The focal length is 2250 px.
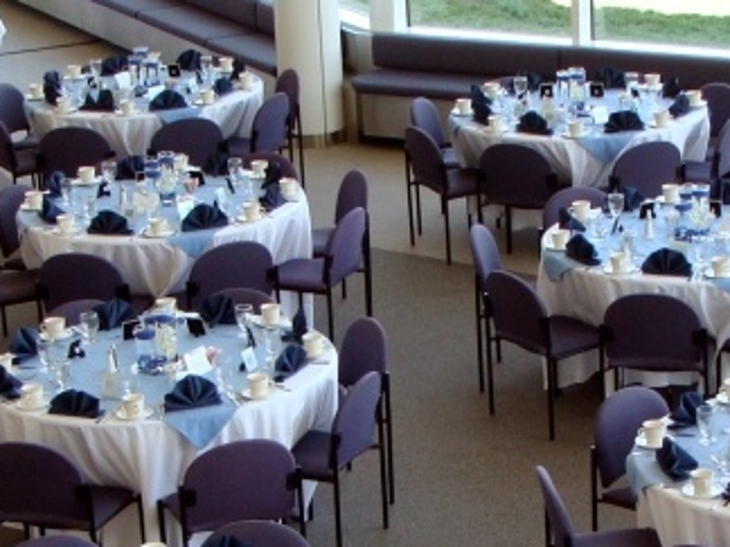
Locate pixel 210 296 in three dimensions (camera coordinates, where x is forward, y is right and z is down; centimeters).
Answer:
(1060, -72, 11)

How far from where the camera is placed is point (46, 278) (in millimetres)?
11224

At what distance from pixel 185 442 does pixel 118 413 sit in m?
0.30

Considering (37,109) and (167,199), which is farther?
(37,109)

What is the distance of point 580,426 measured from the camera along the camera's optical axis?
1091 cm

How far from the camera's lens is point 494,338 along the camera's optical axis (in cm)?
1103

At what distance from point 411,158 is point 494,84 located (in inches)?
30.8

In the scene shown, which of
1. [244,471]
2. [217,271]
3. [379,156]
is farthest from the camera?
[379,156]

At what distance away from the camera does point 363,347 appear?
9.99m

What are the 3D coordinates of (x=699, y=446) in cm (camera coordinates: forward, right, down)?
(853, 127, 66)

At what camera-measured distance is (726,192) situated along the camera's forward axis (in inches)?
453

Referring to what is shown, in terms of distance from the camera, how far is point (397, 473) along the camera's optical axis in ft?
34.5

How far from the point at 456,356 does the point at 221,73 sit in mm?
3672

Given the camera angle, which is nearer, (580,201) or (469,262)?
(580,201)

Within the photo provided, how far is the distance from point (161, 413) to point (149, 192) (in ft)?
9.87

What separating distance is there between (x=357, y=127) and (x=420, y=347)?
180 inches

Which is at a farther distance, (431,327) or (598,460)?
(431,327)

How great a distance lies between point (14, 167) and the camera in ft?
46.4

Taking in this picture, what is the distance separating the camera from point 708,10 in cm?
1561

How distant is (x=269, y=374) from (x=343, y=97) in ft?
23.5

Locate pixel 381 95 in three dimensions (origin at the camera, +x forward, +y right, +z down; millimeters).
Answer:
(16160, 123, -1278)

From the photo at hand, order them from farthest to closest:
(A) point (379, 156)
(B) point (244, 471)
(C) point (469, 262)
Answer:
(A) point (379, 156), (C) point (469, 262), (B) point (244, 471)

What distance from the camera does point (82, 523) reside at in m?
9.00
